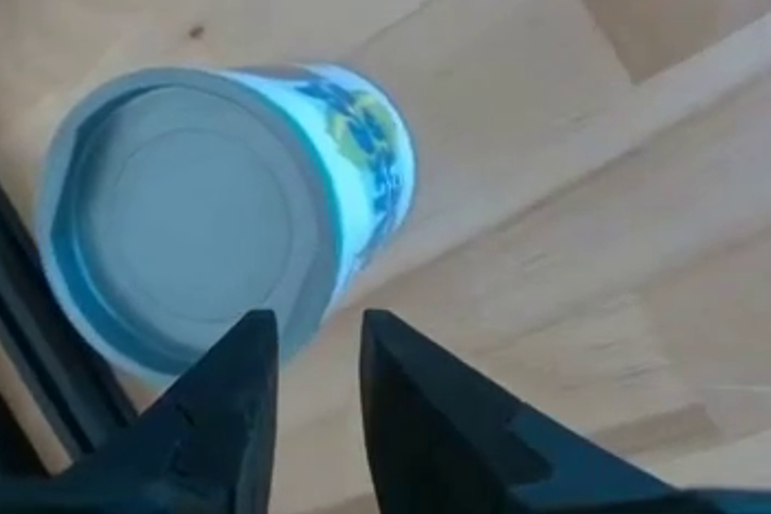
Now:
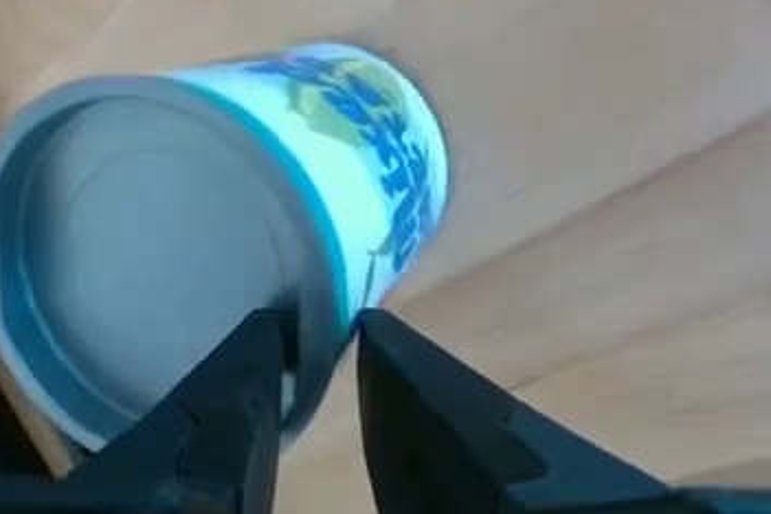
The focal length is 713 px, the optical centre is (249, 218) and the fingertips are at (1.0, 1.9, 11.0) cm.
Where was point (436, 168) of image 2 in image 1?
[404, 196]
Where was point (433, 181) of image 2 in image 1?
[401, 206]
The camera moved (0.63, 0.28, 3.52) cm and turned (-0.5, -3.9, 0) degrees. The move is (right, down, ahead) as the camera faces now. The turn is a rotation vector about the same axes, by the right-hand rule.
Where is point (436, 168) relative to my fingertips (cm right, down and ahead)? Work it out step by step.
In image 1: (404, 196)
Lens distortion: too large to triangulate
Depth by eye ≈ 15.6 cm
Right of the camera = (x - centre x) * depth / focal length = (436 - 249) * 15.6 / 713 = 4.1 cm
Down from the camera = (y - centre y) * depth / focal length = (168 - 218) * 15.6 / 713 = -1.1 cm
From the fingertips = (right, down, depth) - fingertips = (4.1, -1.1, 15.6) - (1.0, 1.9, 11.0) = (3.1, -3.0, 4.6) cm
Is that point where the fingertips would close? no
